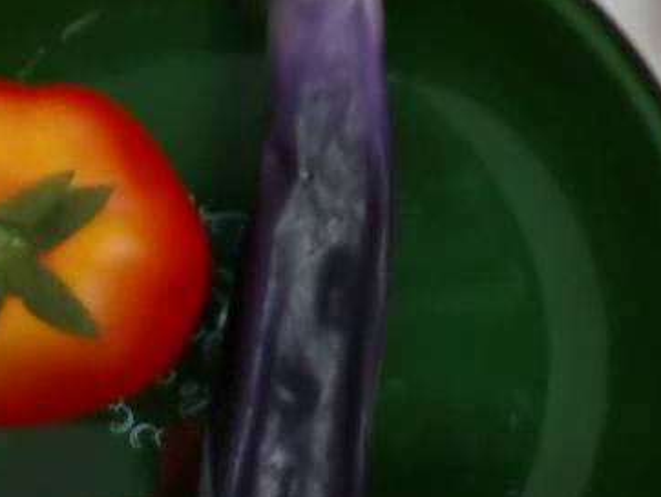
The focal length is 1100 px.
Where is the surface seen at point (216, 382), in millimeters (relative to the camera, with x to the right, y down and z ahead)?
(-26, 31, 250)

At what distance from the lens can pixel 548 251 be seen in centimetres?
25.5

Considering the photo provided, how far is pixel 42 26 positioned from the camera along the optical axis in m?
0.257

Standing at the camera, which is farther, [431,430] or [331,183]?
[431,430]

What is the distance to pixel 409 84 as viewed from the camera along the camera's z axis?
259mm

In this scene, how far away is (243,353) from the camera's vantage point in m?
0.210

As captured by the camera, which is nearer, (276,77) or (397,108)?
(276,77)

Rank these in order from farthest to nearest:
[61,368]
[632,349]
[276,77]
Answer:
[632,349] > [276,77] > [61,368]

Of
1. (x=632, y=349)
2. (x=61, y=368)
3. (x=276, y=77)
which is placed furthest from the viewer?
(x=632, y=349)

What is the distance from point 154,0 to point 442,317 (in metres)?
0.100

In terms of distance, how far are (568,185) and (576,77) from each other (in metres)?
0.024

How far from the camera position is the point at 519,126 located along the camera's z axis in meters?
0.253

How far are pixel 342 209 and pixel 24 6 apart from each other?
0.094 m

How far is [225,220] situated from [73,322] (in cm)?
6.9

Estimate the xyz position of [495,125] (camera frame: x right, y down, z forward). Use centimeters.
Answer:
(3.7, -2.8, 25.5)

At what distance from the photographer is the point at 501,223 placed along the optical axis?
0.257 metres

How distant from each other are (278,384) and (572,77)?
0.095 metres

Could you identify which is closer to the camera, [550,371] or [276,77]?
[276,77]

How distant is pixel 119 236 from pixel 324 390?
4.8 cm

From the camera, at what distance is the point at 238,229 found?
25.8 cm

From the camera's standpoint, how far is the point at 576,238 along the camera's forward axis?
25.2 cm

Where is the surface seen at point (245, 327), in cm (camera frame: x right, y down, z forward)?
(-1.6, 1.5, 21.1)

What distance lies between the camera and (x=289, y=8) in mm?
223
